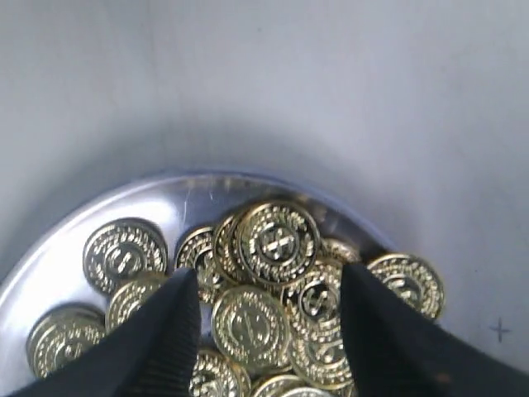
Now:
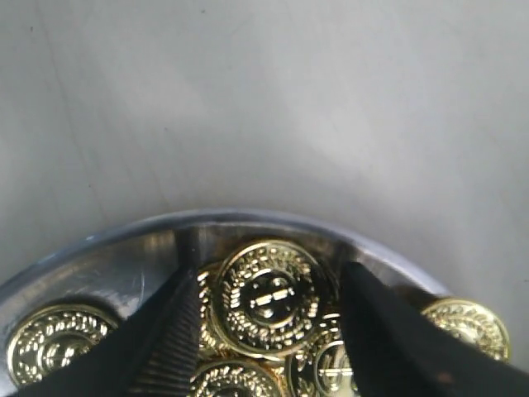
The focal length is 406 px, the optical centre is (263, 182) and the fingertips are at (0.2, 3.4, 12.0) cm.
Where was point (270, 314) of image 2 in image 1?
[278, 257]
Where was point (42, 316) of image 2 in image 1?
[114, 227]
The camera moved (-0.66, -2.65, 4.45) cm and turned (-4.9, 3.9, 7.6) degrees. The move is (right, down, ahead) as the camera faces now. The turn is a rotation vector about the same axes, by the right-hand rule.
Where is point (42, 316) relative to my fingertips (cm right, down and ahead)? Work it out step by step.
Match in image 1: (114, 227)
Lens distortion: small
Corrected for the turn = (114, 227) rotated by (4.9, -3.9, -7.6) degrees = (88, 214)
Disparity in y = 214 - 316 = -102 px
Pixels from centre = 214 - 182 = 32 px
Depth = (focal length * move down - pixels from centre * move ahead) / disparity = (406 * (-2.65) - 32 * 4.45) / (-102) = (-1075.9 - 142.4) / (-102) = -1218.3 / (-102) = 11.9 cm
Right of the camera = (x - centre x) * depth / focal length = (42 - 263) * 11.9 / 406 = -6.5 cm
Down from the camera = (y - centre y) * depth / focal length = (316 - 182) * 11.9 / 406 = 3.9 cm
From the fingertips = (right, down, depth) - fingertips = (-6.5, 3.9, 11.9) - (0.2, 3.4, 12.0) = (-6.7, 0.5, -0.1) cm
Between the fingers? no
